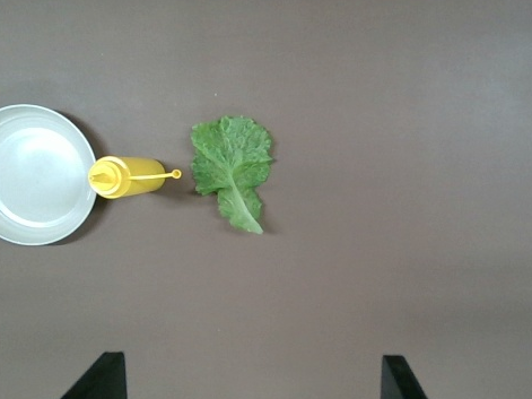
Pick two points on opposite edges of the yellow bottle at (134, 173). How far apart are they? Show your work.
Physical size ≈ 4.5 cm
Edges: (134, 157), (134, 194)
Size in the image = 194 - 157 = 37 px
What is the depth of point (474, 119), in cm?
61.5
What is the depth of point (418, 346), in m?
0.65
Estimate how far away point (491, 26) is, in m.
0.60
